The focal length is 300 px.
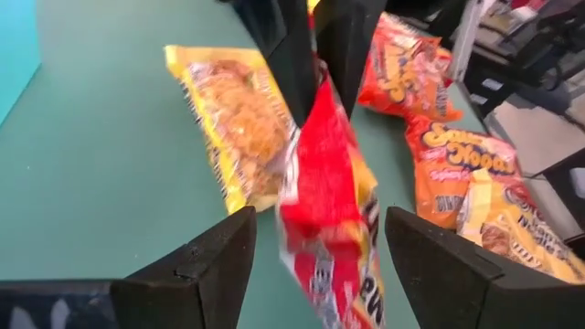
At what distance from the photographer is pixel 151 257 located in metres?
0.157

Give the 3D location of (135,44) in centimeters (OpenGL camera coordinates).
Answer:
(-13.4, 10.4, -24.7)

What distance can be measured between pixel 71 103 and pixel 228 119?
10.3 cm

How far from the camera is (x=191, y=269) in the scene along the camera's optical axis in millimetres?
62

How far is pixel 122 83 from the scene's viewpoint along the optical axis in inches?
8.55

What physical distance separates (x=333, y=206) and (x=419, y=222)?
1.16 inches

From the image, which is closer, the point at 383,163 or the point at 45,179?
the point at 45,179

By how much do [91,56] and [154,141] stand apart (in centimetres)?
9.2

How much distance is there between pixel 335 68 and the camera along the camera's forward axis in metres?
0.127

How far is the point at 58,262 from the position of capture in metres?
0.141

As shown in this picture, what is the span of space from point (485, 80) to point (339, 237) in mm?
627

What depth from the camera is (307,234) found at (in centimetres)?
11.3

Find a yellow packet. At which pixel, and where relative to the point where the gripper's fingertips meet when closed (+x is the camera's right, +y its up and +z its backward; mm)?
(242,128), offset (-44, 45, -84)

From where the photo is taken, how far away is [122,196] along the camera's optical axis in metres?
0.170

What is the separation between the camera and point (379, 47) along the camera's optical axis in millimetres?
319

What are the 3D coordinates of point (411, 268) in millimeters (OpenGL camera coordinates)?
(34, -30, -87)

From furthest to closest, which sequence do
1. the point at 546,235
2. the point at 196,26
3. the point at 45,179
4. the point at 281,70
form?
the point at 196,26, the point at 546,235, the point at 45,179, the point at 281,70

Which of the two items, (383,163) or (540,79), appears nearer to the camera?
(383,163)
